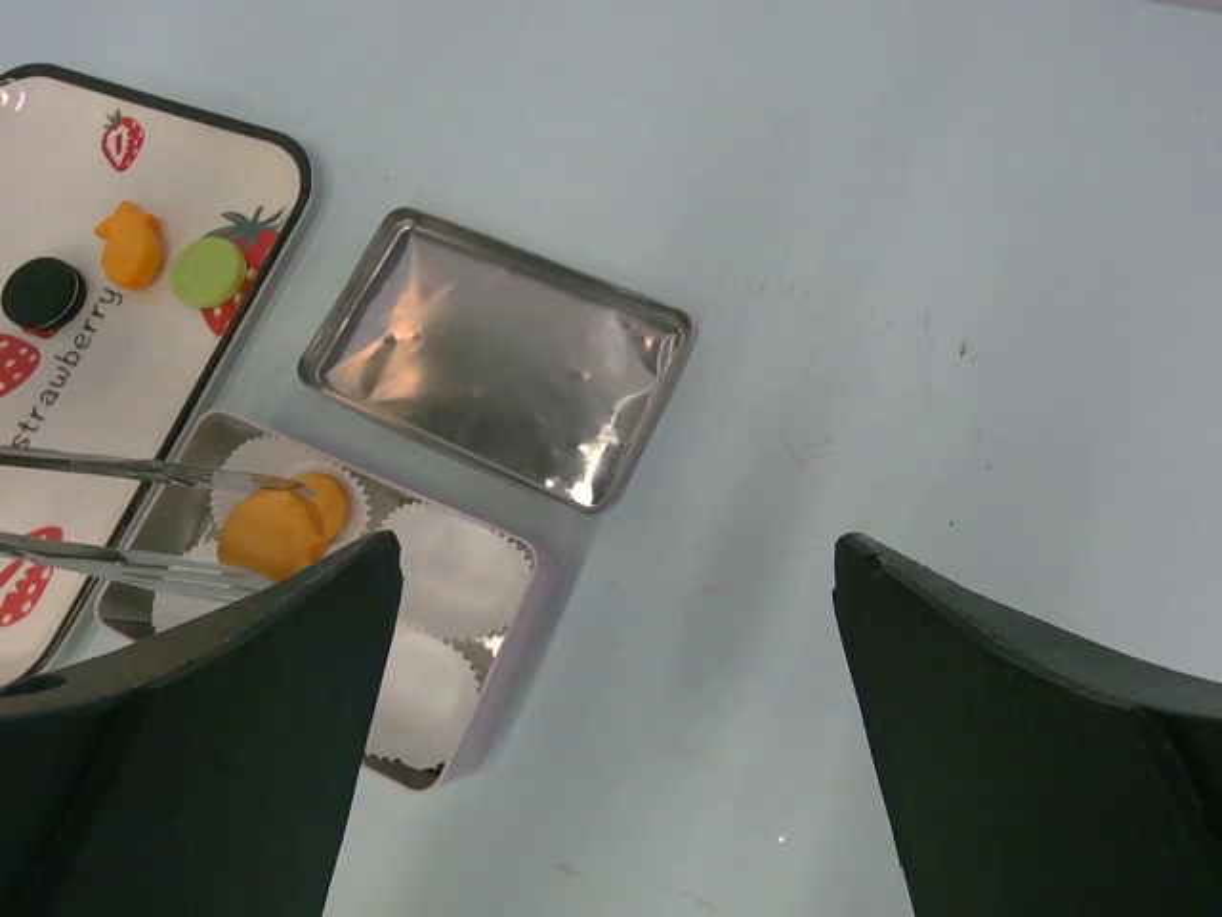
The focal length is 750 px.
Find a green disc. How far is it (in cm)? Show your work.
Position in the image: (210, 268)
Edges: (181, 299), (236, 244)
Size in pixels = √((236 - 181)² + (299 - 244)²) = 78 px
Real size ≈ 4.6 cm
Distance = focal length · real size / size in pixels = 750 · 4.6 / 78 = 44.2 cm
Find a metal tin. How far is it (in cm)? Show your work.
Position in the image: (527, 367)
Edges: (453, 453), (537, 256)
Size in pixels = √((537 - 453)² + (453 - 256)²) = 214 px
Real size ≈ 11.8 cm
Distance = focal length · real size / size in pixels = 750 · 11.8 / 214 = 41.4 cm
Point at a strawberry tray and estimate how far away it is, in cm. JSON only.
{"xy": [111, 383], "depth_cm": 42.9}
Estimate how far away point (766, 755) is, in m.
0.33
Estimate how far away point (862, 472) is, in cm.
36.1
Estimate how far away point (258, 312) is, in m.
0.43
